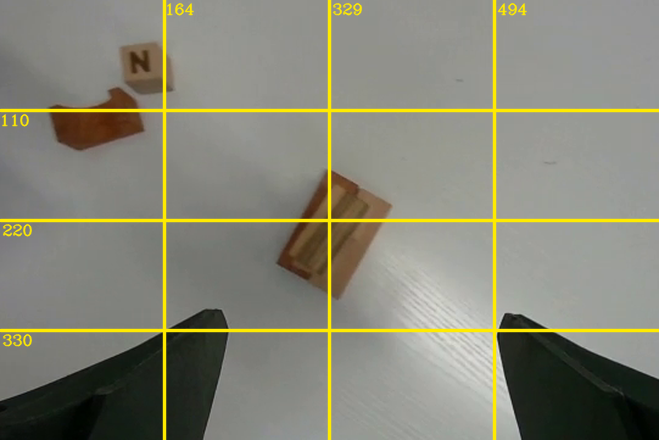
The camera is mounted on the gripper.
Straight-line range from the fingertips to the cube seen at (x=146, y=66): 0.336 m.
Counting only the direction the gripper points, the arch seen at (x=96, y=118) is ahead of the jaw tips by 0.267 m.
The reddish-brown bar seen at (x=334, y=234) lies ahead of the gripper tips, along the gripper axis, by 0.150 m.
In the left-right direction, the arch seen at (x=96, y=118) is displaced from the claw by 0.220 m to the left.
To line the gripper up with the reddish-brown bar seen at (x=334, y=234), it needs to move 0.019 m to the left.
